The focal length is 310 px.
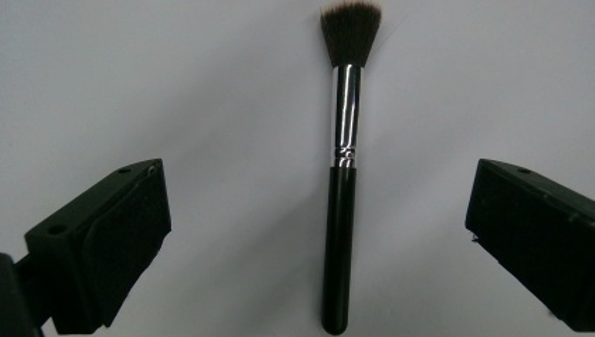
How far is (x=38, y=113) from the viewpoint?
0.462ft

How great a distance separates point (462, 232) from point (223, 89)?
130 mm

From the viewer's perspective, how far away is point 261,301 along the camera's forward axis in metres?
0.137

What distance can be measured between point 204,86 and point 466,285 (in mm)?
153

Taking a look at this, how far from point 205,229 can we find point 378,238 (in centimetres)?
7.9

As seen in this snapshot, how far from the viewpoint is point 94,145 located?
14.0cm

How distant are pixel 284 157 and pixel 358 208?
42mm

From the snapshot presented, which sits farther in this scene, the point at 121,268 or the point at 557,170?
the point at 557,170

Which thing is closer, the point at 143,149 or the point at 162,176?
the point at 162,176

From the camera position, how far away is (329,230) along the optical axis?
0.137 meters

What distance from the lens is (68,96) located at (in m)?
0.142

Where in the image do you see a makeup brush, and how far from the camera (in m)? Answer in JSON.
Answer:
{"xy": [343, 211], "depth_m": 0.135}

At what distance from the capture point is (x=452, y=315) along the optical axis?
13.7 cm

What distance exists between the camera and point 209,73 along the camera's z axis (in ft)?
0.478

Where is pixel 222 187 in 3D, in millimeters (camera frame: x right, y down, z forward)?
(-35, 9, 143)

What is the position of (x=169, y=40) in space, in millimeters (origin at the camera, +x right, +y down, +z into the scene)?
(-62, -62, 146)

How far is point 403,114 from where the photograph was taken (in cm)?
14.3
